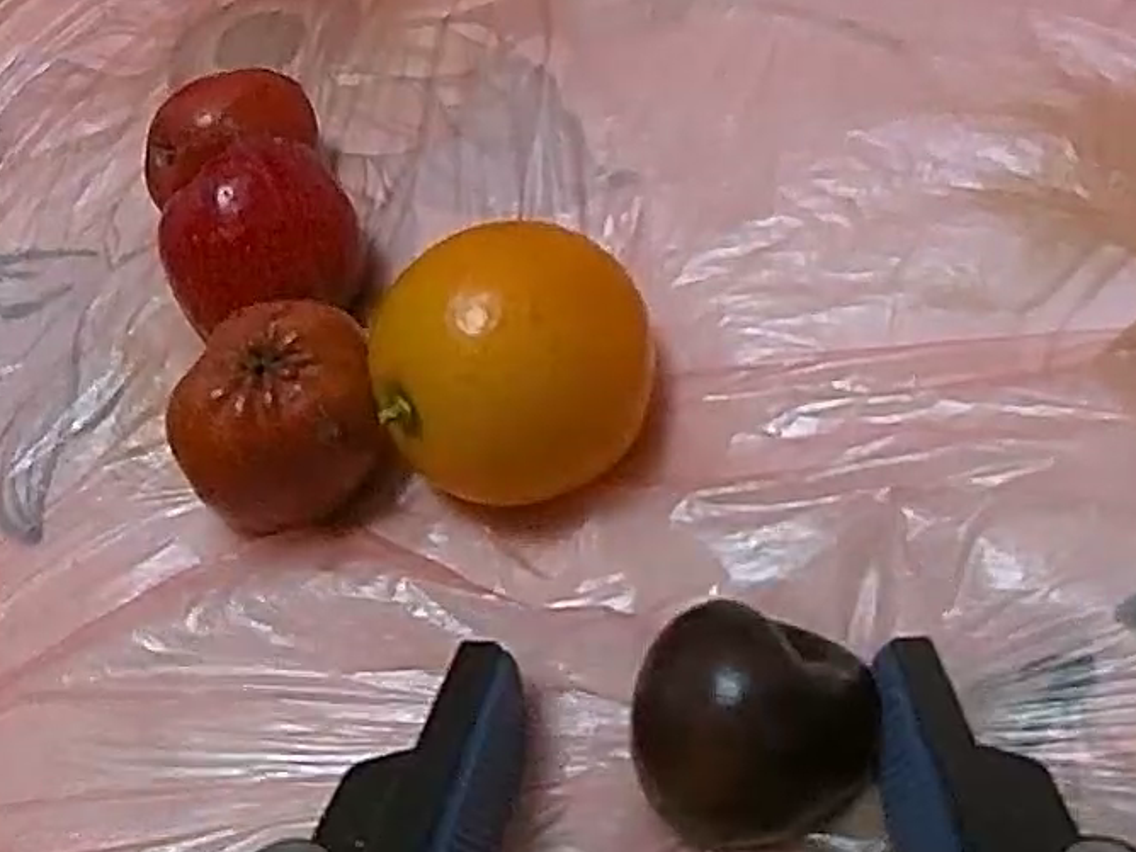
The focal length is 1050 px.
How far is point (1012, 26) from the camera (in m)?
0.19
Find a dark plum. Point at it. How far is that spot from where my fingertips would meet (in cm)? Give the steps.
Where the fingertips would meet: pixel (702, 685), depth ≈ 12.9 cm
Dark plum: pixel (750, 745), depth ≈ 9.9 cm
Forward = object depth - fingertip depth = 9.9 - 12.9 = -3.0 cm
Right of the fingertips ≈ 0.5 cm
Down from the fingertips ≈ -0.2 cm
Total distance = √(forward² + right² + down²) = √((-3.0)² + 0.5² + (-0.2)²) = 3.0 cm
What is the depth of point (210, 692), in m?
0.12
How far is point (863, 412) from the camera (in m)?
0.14
